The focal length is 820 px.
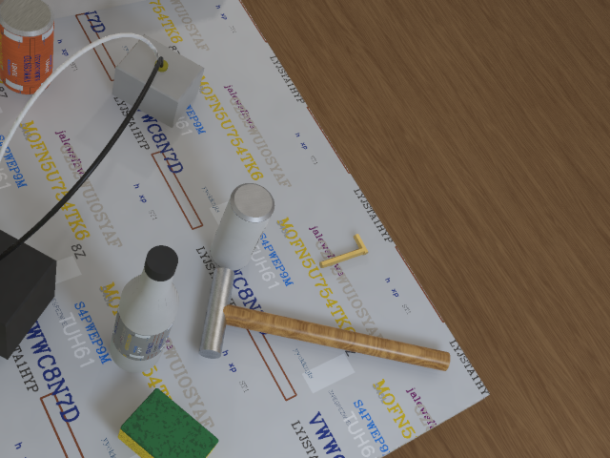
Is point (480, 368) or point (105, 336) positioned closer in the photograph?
point (105, 336)

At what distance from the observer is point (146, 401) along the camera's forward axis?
0.900m

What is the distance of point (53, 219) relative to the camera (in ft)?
3.340

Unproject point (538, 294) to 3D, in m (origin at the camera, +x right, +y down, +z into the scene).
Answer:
(0.592, 0.165, 2.068)

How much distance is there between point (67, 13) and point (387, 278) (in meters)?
0.586

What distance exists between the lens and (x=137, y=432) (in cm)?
88.1

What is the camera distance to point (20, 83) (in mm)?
1069

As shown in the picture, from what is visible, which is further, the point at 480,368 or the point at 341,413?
the point at 480,368

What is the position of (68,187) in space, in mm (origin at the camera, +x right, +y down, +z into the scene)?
(-299, -52, 1045)

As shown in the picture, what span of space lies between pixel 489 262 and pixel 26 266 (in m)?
1.419

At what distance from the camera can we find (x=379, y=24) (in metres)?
2.383

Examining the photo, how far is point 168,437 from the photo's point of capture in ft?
2.911

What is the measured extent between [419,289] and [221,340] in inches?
11.65

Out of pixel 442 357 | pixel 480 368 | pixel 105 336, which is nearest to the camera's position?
pixel 105 336

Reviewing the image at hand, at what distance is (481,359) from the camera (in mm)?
1928

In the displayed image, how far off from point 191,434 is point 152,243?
26.0 centimetres

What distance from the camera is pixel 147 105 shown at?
1116 millimetres
